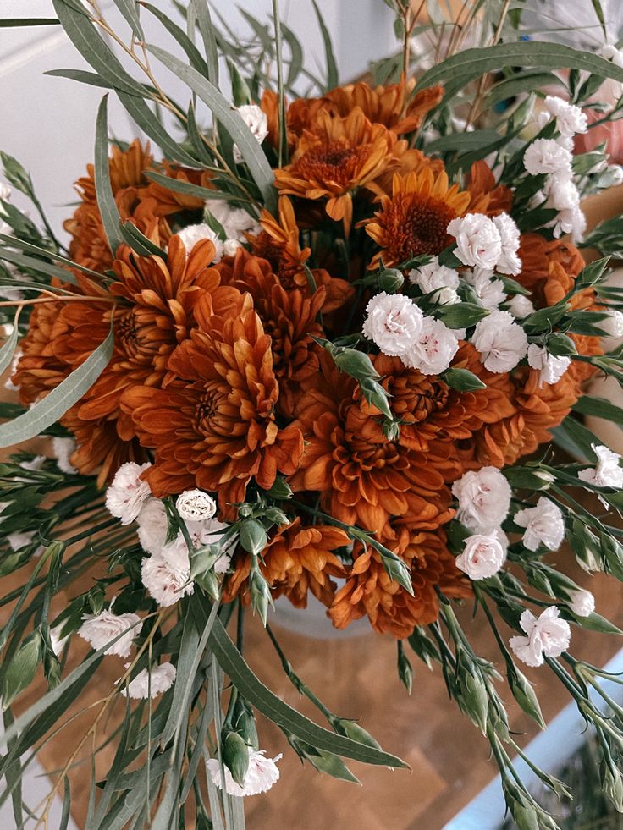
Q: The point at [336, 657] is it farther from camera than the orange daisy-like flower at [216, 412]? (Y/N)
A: Y
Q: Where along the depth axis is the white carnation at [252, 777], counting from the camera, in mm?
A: 384 mm
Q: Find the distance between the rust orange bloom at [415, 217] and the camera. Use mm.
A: 415 mm
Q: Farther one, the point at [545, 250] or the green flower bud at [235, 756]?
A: the point at [545, 250]
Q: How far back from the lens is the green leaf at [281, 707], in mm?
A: 381 mm
